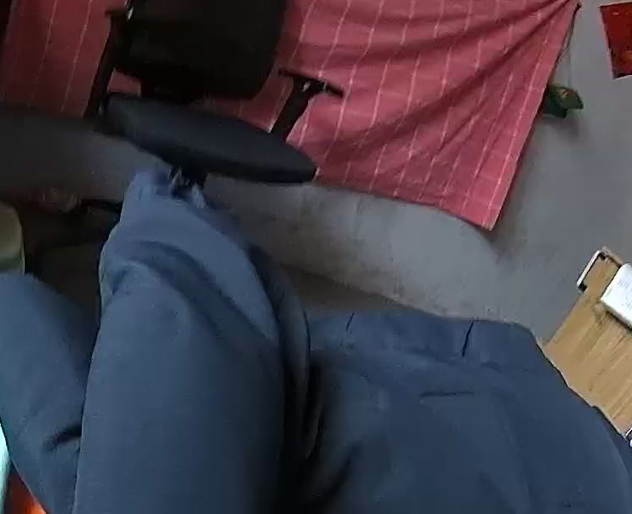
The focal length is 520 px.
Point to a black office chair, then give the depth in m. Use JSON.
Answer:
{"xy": [202, 76], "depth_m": 1.393}

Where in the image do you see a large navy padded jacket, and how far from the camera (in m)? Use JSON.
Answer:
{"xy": [431, 459], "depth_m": 0.205}

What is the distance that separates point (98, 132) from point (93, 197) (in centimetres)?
22.9

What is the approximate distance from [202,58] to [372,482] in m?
1.369

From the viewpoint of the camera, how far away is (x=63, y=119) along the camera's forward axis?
4.909ft

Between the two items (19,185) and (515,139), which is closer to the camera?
(19,185)

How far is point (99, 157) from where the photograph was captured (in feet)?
5.182

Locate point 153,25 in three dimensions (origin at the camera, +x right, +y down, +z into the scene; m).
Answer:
(-0.374, -0.633, 1.247)

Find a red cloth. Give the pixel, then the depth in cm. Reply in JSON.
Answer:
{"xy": [431, 33], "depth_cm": 165.4}

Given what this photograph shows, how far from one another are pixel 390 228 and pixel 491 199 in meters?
0.424

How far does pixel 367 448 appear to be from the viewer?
0.197 m

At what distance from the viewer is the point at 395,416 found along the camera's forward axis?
212 mm

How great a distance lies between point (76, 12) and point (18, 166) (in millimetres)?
572

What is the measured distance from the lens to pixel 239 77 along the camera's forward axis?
1.441 m

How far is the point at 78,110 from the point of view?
55.23 inches

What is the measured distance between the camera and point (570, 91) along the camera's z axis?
1.807 m

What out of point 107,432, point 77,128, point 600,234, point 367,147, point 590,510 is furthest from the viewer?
point 600,234

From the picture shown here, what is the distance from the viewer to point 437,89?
175.7cm

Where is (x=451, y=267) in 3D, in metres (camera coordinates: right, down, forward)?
(0.563, 0.021, 2.136)

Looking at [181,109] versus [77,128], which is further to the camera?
[77,128]
